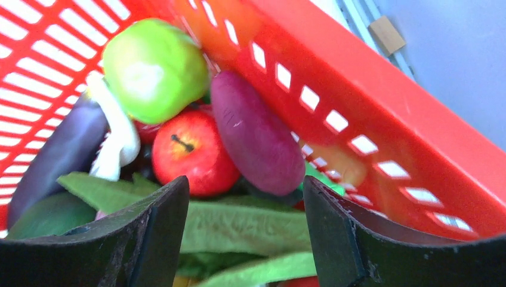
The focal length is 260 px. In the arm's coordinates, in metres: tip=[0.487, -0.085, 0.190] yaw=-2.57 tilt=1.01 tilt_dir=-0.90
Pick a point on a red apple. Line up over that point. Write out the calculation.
Red apple: pixel (190, 155)
Going straight down, the gripper lands at: (255, 180)
Error right in the picture ≈ -0.051 m
Error up in the picture ≈ 0.019 m
Picture right, in the arm's axes = (cos(yaw), sin(yaw)) = (cos(-2.57), sin(-2.57)) = (-0.841, -0.541)
Picture up, in the arm's axes = (-sin(yaw), cos(yaw)) = (0.541, -0.841)
Move = error right × picture right + error up × picture up = -0.051 × (-0.841, -0.541) + 0.019 × (0.541, -0.841) = (0.053, 0.012) m
Goal = tip + move = (0.487, -0.085) + (0.053, 0.012) = (0.540, -0.073) m
Distance to move = √(0.053² + 0.012²) = 0.054 m
Lined up before moving (within 0.02 m)? 0.054 ≥ 0.02, so no
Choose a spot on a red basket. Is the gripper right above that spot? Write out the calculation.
Red basket: pixel (424, 171)
Going straight down, the gripper lands at: (255, 180)
Error right in the picture ≈ 0.072 m
Error up in the picture ≈ 0.003 m
Picture right, in the arm's axes = (cos(yaw), sin(yaw)) = (cos(-2.57), sin(-2.57)) = (-0.841, -0.541)
Picture up, in the arm's axes = (-sin(yaw), cos(yaw)) = (0.541, -0.841)
Move = error right × picture right + error up × picture up = 0.072 × (-0.841, -0.541) + 0.003 × (0.541, -0.841) = (-0.059, -0.041) m
Goal = tip + move = (0.487, -0.085) + (-0.059, -0.041) = (0.428, -0.126) m
Distance to move = √((-0.059)² + (-0.041)²) = 0.072 m
Lined up (within 0.02 m)? 0.072 ≥ 0.02, so no
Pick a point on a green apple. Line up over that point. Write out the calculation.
Green apple: pixel (155, 65)
Going straight down, the gripper lands at: (255, 180)
Error right in the picture ≈ -0.065 m
Error up in the picture ≈ 0.078 m
Picture right, in the arm's axes = (cos(yaw), sin(yaw)) = (cos(-2.57), sin(-2.57)) = (-0.841, -0.541)
Picture up, in the arm's axes = (-sin(yaw), cos(yaw)) = (0.541, -0.841)
Move = error right × picture right + error up × picture up = -0.065 × (-0.841, -0.541) + 0.078 × (0.541, -0.841) = (0.097, -0.030) m
Goal = tip + move = (0.487, -0.085) + (0.097, -0.030) = (0.584, -0.115) m
Distance to move = √(0.097² + (-0.030)²) = 0.102 m
Lined up before moving (within 0.02 m)? 0.102 ≥ 0.02, so no
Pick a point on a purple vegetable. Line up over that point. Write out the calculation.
Purple vegetable: pixel (67, 153)
Going straight down, the gripper lands at: (255, 180)
Error right in the picture ≈ -0.173 m
Error up in the picture ≈ 0.022 m
Picture right, in the arm's axes = (cos(yaw), sin(yaw)) = (cos(-2.57), sin(-2.57)) = (-0.841, -0.541)
Picture up, in the arm's axes = (-sin(yaw), cos(yaw)) = (0.541, -0.841)
Move = error right × picture right + error up × picture up = -0.173 × (-0.841, -0.541) + 0.022 × (0.541, -0.841) = (0.157, 0.075) m
Goal = tip + move = (0.487, -0.085) + (0.157, 0.075) = (0.644, -0.010) m
Distance to move = √(0.157² + 0.075²) = 0.174 m
Lined up before moving (within 0.02 m)? 0.174 ≥ 0.02, so no
